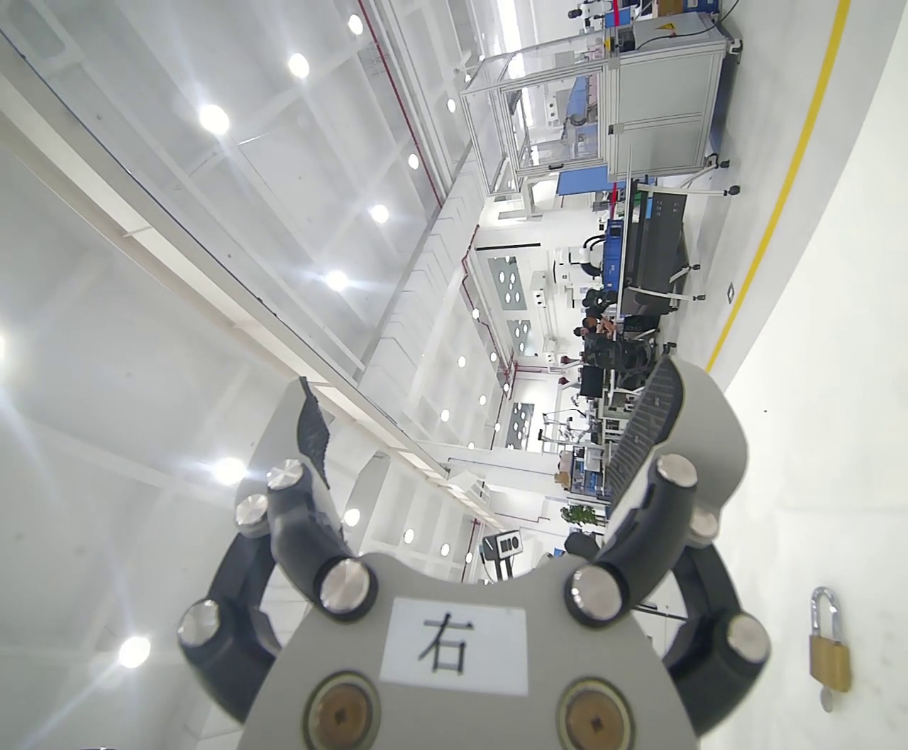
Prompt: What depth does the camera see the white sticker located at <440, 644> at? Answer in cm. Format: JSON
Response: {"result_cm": 5.2}

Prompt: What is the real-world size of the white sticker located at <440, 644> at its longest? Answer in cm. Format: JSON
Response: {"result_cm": 2.2}

